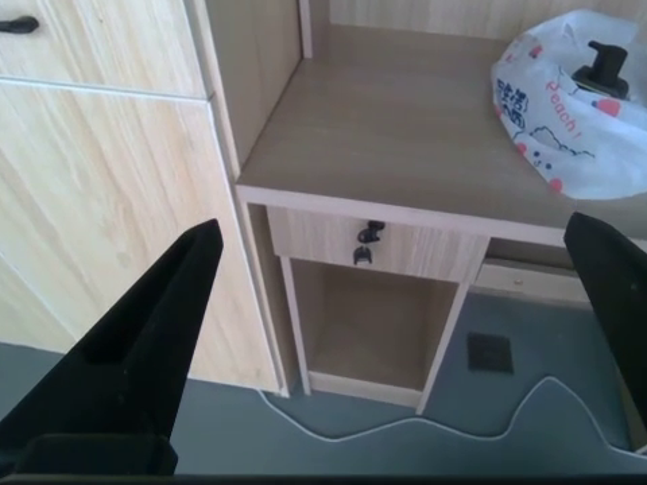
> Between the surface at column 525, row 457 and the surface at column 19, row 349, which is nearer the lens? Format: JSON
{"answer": "surface at column 525, row 457"}
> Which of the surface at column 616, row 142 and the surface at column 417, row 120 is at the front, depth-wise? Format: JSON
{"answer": "surface at column 616, row 142"}
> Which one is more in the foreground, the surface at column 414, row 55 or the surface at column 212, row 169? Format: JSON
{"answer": "surface at column 212, row 169"}
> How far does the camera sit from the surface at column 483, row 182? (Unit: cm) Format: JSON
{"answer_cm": 50.2}
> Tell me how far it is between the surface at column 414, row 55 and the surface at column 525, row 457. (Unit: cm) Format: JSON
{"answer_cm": 79.7}
